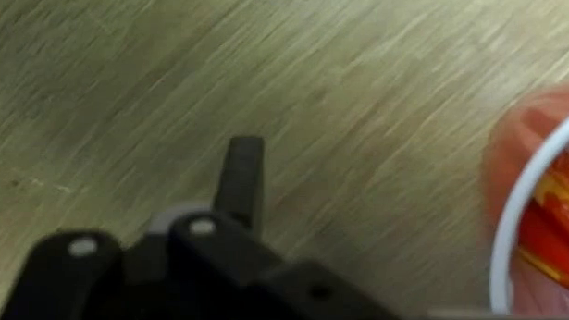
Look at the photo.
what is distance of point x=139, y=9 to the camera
That's 266 mm.
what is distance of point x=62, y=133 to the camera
That's 281 mm.
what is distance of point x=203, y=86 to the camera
That's 270 mm.
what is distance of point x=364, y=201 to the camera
That's 273 mm.
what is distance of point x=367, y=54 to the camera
That's 260 mm.
